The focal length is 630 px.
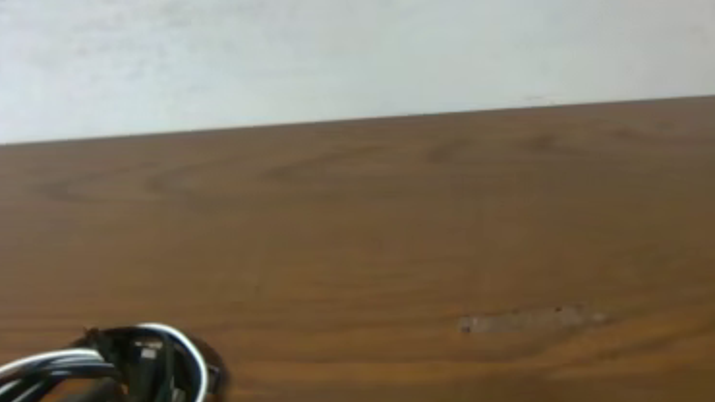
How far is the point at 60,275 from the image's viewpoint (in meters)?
0.453

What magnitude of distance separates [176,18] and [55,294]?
0.918 ft

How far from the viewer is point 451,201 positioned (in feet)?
1.543

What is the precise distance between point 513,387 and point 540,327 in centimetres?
4.7

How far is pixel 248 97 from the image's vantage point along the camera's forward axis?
62.5 centimetres

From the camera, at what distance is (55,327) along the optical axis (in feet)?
1.321

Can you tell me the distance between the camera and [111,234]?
49.2 centimetres

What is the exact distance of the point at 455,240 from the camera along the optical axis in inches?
16.80

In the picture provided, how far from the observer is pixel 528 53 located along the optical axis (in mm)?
575

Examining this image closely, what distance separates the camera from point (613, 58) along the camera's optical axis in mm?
569

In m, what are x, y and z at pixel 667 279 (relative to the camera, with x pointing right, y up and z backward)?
(0.188, -0.047, -0.359)

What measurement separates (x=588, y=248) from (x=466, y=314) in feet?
0.332

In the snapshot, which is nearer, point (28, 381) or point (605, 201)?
point (28, 381)

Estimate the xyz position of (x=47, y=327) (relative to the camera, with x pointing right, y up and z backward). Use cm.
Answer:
(-18.7, -7.7, -40.4)

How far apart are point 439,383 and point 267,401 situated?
0.290 feet

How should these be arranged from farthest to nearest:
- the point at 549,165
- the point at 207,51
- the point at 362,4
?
the point at 207,51 > the point at 362,4 > the point at 549,165

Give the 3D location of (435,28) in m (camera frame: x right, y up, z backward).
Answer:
(0.073, 0.158, -0.573)

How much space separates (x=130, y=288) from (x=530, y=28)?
399mm

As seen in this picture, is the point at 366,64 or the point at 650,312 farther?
the point at 366,64

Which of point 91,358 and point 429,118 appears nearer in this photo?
point 91,358

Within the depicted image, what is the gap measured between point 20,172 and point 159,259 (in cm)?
23.8

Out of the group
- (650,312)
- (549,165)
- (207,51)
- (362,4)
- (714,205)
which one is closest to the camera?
(650,312)

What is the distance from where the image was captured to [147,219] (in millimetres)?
505
